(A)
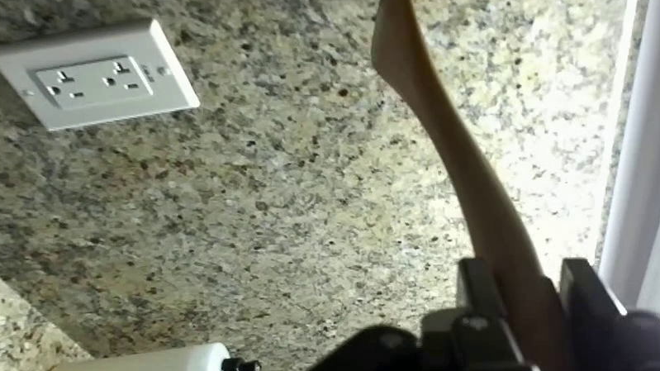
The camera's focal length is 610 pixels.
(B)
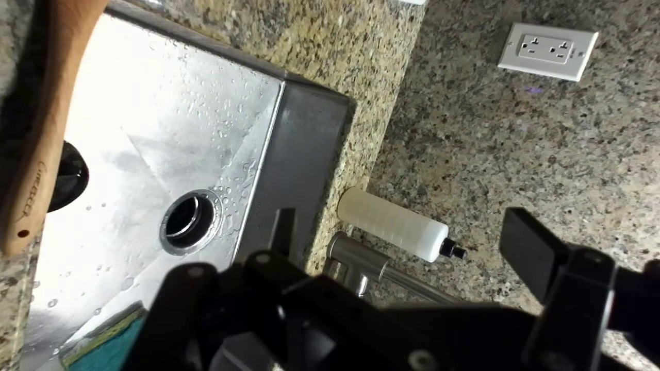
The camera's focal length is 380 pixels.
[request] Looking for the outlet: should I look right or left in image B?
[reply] right
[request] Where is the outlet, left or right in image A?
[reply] left
